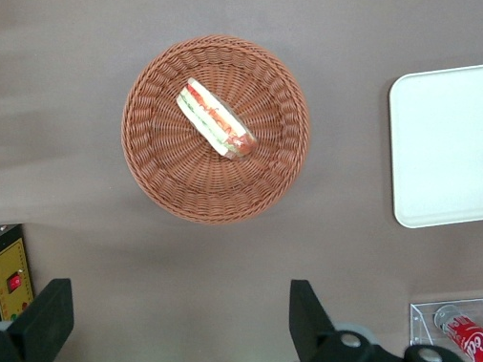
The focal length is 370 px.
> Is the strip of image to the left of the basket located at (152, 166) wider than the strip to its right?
no
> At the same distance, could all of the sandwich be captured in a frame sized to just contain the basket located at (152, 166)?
yes
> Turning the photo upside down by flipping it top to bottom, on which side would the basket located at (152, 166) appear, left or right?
left
